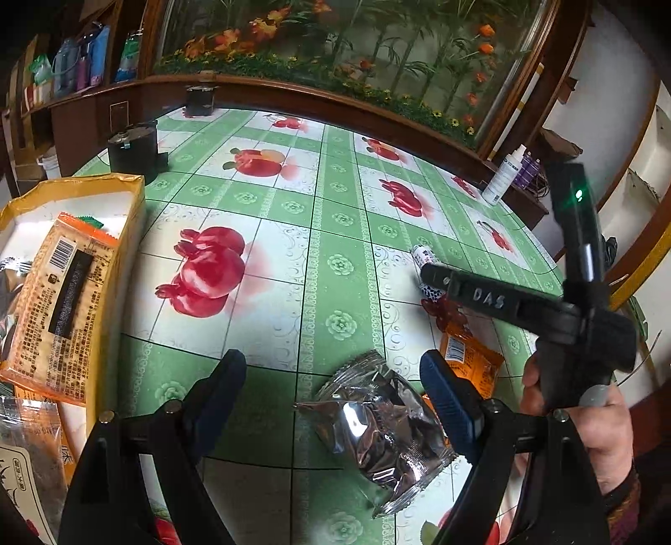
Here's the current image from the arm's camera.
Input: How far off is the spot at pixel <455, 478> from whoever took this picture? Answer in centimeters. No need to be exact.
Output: 12
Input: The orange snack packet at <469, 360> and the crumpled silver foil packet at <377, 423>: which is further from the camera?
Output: orange snack packet
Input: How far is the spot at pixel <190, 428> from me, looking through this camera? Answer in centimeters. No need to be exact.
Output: 6
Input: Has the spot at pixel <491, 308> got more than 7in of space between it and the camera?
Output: nope
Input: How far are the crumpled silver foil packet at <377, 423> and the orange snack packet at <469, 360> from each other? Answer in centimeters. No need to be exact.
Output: 10
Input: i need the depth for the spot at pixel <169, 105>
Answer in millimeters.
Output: 816
